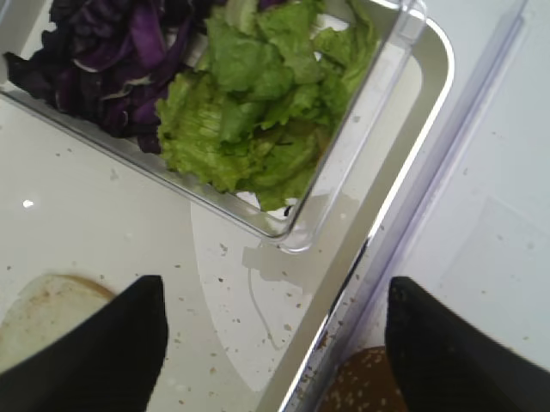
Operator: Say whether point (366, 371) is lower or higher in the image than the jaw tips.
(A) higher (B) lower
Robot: B
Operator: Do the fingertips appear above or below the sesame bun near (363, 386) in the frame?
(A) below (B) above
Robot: B
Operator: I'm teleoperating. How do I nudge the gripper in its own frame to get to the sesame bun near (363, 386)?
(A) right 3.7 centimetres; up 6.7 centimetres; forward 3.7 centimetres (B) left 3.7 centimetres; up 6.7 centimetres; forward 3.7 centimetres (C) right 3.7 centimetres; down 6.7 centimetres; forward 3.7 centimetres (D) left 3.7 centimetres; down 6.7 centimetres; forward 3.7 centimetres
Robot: C
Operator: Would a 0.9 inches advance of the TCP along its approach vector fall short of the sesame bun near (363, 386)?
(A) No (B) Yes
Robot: B
